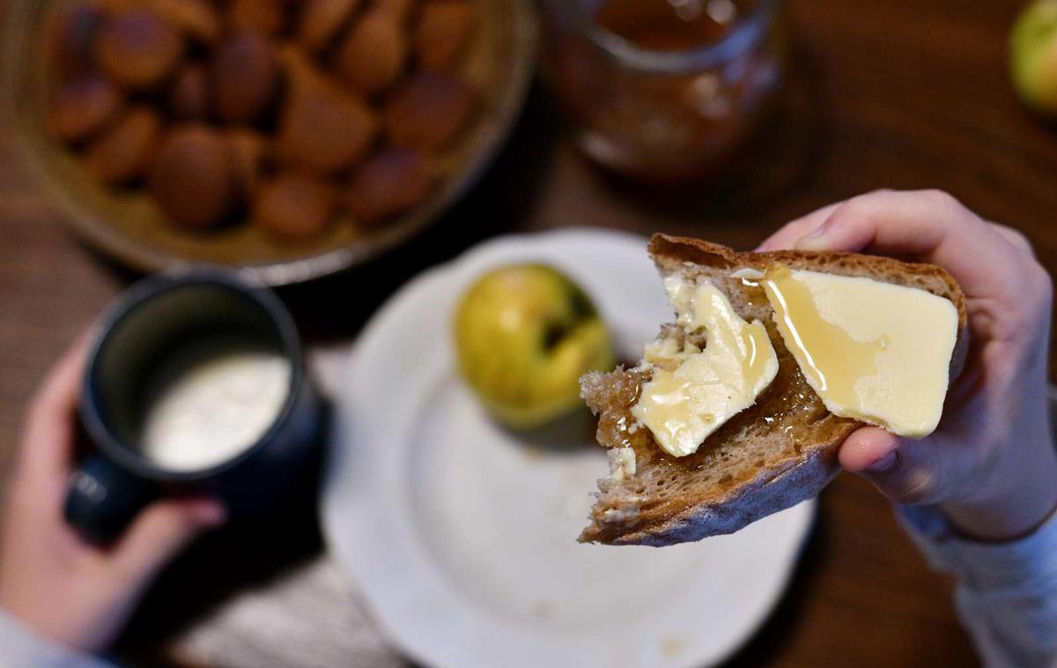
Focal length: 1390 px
Q1. From end to end, how long is the pat of butter at pixel (868, 345)? In millimetres, please. A rough figure will do.
A1. 60 mm.

Q2. Looking at this photo, is the pat of butter at pixel (868, 345) or the green apple at pixel (528, 343) farther from where the picture was taken?
A2. The green apple.

Q3. How far should the jaws open to grab the dark ceramic mug at pixel (136, 385)? In millimetres, please. A rough figure will do.
A3. 92 mm.

Q4. If I drew a straight line from the dark ceramic mug at pixel (136, 385) to the green apple at pixel (528, 343), how long would it be? In millimetres, please. A rough figure will do.
A4. 156 mm.

Q5. How wide must the gripper open to fit around the slice of bread at pixel (750, 438)? In millimetres, please. A rough figure will do.
A5. 83 mm.

Q6. Which of the two, the dark ceramic mug at pixel (136, 385) or the slice of bread at pixel (750, 438), is further from the camera?
A6. The dark ceramic mug.

Q7. width of the green apple at pixel (528, 343)? In millimetres, please. A rough figure will do.
A7. 62 mm.

